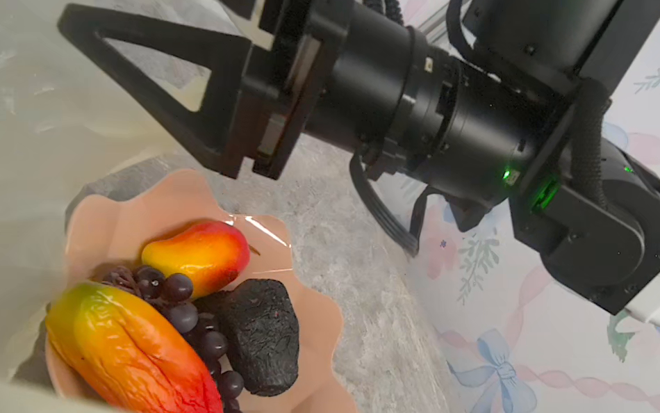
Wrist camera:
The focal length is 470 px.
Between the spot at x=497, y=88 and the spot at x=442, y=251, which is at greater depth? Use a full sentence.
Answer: Given the spot at x=497, y=88 and the spot at x=442, y=251, the farther one from the lens is the spot at x=442, y=251.
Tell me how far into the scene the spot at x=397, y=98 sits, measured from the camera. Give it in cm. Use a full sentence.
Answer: The camera is separated from the spot at x=397, y=98 by 19.8 cm.
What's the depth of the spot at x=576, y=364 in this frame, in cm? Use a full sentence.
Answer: From the viewpoint of this photo, the spot at x=576, y=364 is 67.1 cm away.
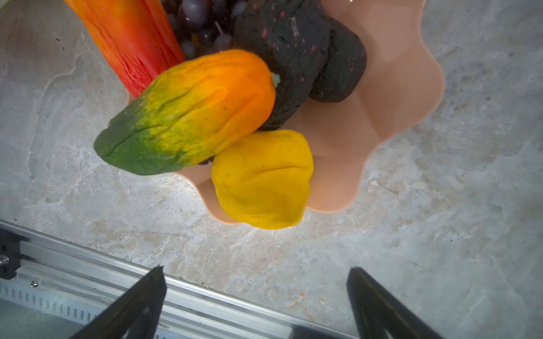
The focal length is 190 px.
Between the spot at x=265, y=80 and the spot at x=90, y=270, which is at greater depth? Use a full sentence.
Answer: Given the spot at x=265, y=80 and the spot at x=90, y=270, the farther one from the lens is the spot at x=90, y=270.
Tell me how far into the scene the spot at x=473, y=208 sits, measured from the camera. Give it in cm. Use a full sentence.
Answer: The camera is separated from the spot at x=473, y=208 by 21.7 cm.
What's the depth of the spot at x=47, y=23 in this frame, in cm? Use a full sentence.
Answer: From the viewpoint of this photo, the spot at x=47, y=23 is 20.1 cm away.
